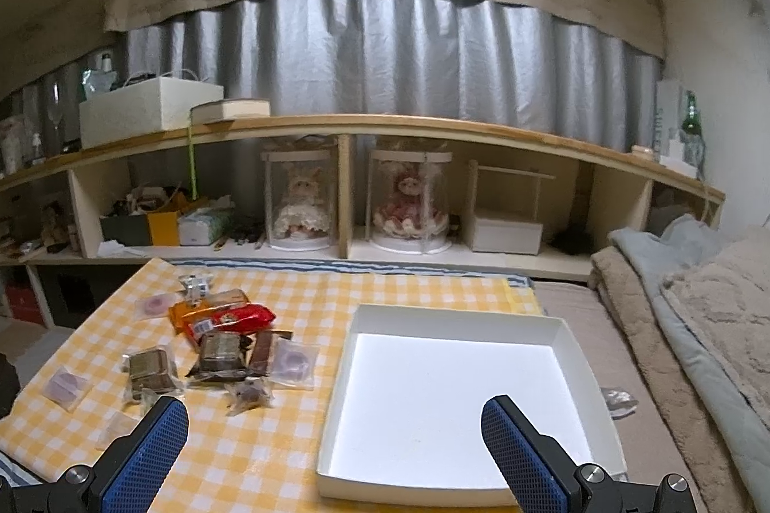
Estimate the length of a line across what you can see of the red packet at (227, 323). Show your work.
True size ~ 13.4 cm
Edges: (184, 333), (273, 313)
Apparent size = sqrt((273 - 184)**2 + (333 - 313)**2) = 91 px
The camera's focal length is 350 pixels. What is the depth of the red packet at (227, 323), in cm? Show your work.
Distance from the camera = focal length * true size / apparent size = 350 * 13.4 / 91 = 51.5 cm
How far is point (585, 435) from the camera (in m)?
0.32
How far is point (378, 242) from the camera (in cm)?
74.6
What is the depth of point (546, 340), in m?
0.45
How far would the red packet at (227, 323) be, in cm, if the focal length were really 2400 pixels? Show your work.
Distance from the camera = focal length * true size / apparent size = 2400 * 13.4 / 91 = 353.4 cm
